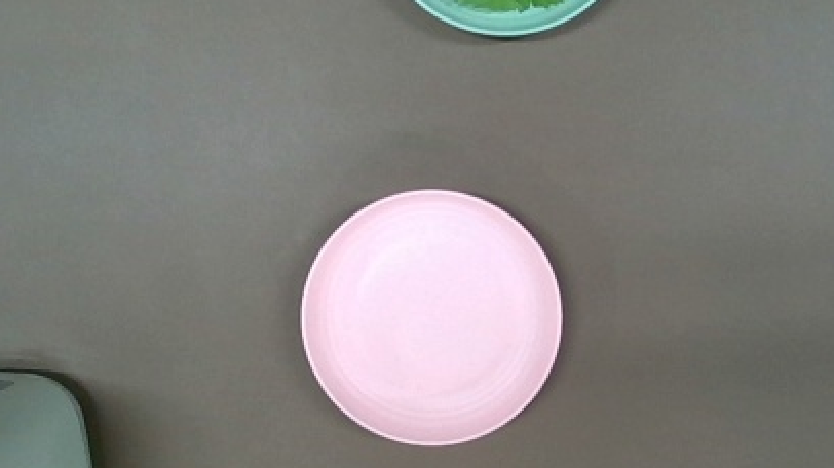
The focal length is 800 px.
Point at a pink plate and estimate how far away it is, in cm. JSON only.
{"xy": [432, 313], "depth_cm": 62.4}
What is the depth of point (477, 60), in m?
0.602
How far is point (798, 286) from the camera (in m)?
0.620
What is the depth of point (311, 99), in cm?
60.6
